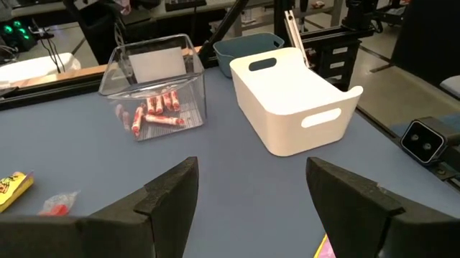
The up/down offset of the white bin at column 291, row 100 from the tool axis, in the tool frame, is 40 millimeters down.
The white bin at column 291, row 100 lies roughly 351 millimeters from the fingertips.
